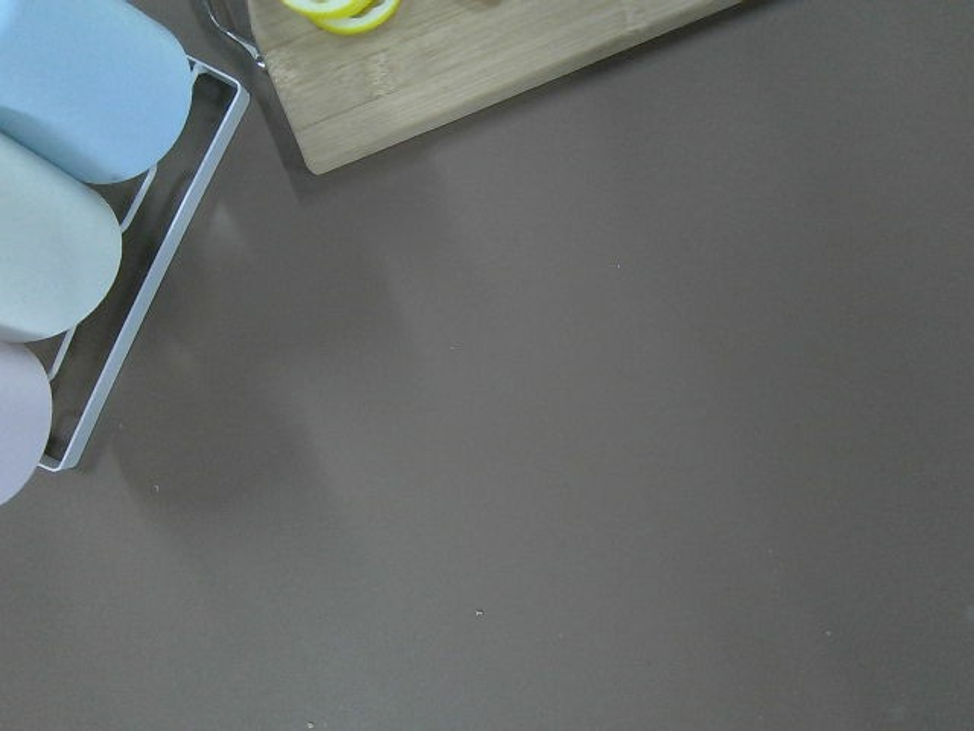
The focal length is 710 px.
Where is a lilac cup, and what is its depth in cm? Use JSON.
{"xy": [12, 418], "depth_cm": 28.0}
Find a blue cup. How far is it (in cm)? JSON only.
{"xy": [84, 76], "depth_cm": 25.7}
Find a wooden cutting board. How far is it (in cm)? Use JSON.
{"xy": [458, 76], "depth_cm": 36.7}
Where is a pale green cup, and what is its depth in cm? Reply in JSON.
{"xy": [47, 242], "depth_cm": 27.1}
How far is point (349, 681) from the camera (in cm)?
38.6
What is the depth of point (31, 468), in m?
0.29
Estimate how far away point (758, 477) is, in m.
0.38
